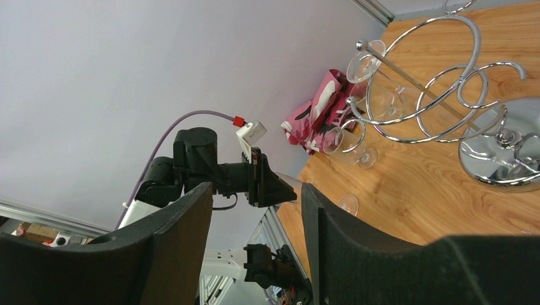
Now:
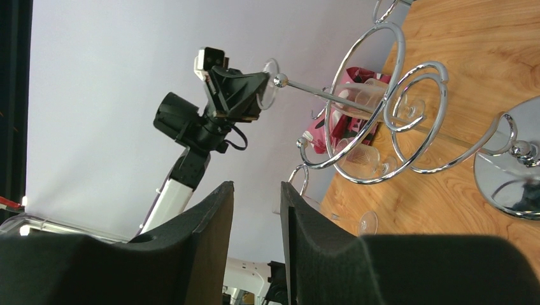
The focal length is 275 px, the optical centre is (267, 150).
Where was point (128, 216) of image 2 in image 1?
[77, 193]
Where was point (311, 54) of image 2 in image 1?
[299, 50]
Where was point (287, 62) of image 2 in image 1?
[277, 53]
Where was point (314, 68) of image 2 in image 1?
[300, 64]
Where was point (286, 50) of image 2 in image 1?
[278, 42]
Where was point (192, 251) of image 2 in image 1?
on the gripper
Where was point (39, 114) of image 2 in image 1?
out of view
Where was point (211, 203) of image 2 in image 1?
on the gripper
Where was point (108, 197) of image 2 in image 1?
[55, 168]
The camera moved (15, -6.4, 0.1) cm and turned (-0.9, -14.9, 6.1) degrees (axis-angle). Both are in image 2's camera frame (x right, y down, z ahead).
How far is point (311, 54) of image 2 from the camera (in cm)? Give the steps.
In image 1: (299, 50)
Lens distortion: small
Corrected for the turn = (299, 50) rotated by (0.9, 14.9, -6.1) degrees = (364, 32)
Disparity in x = 364 - 311 = 53 px
Pixels from centre = 364 - 267 = 97 px
Depth = (focal length * move right - pixels from centre * move ahead) / disparity = (275 * 15 - 97 * 0.1) / 53 = (4125 - 9.7) / 53 = 4115.3 / 53 = 77.6 cm
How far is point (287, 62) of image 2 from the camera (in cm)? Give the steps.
In image 1: (277, 53)
Lens distortion: small
Corrected for the turn = (277, 53) rotated by (0.9, 14.9, -6.1) degrees = (340, 40)
Disparity in x = 340 - 287 = 53 px
Pixels from centre = 340 - 267 = 73 px
Depth = (focal length * move right - pixels from centre * move ahead) / disparity = (275 * 15 - 73 * 0.1) / 53 = (4125 - 7.3) / 53 = 4117.7 / 53 = 77.7 cm
